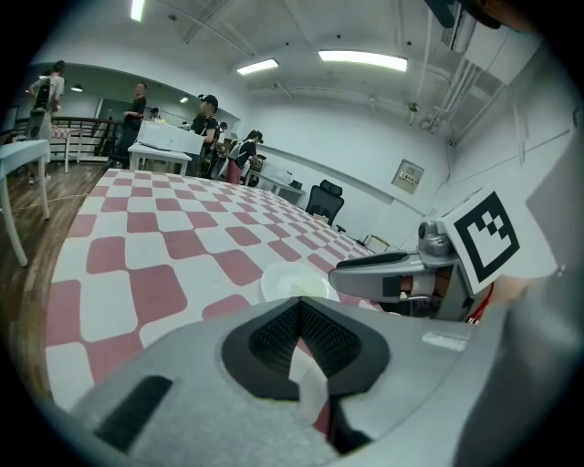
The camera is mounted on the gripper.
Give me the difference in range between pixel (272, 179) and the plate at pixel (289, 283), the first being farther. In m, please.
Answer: roughly 2.3 m
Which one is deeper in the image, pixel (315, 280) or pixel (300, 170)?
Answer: pixel (300, 170)
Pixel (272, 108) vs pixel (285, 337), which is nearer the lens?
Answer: pixel (285, 337)
